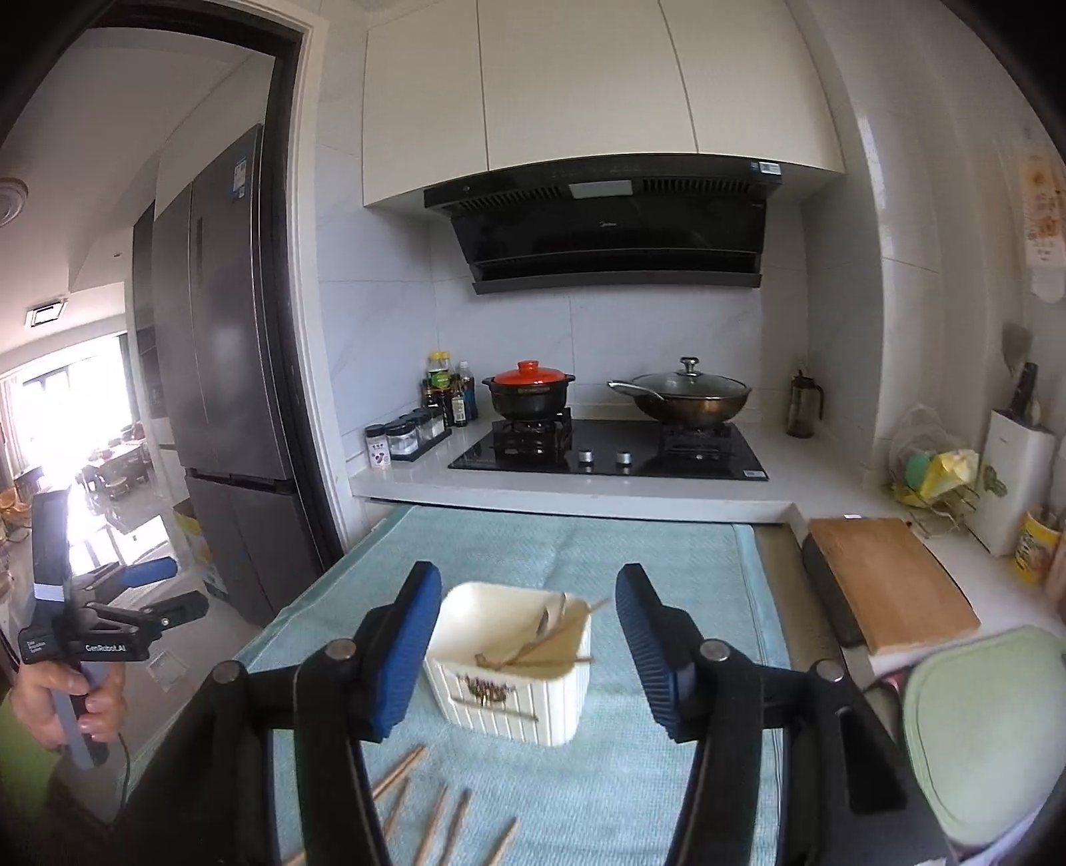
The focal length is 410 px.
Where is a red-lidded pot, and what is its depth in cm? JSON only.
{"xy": [531, 392], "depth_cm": 103.2}
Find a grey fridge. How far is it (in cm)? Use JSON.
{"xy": [220, 293], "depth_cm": 86.6}
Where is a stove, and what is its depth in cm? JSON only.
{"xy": [649, 449], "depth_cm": 102.1}
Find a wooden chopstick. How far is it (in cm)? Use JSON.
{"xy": [464, 798], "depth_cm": 30.5}
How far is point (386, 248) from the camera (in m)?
1.057
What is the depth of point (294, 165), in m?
0.655
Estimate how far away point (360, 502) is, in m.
1.024
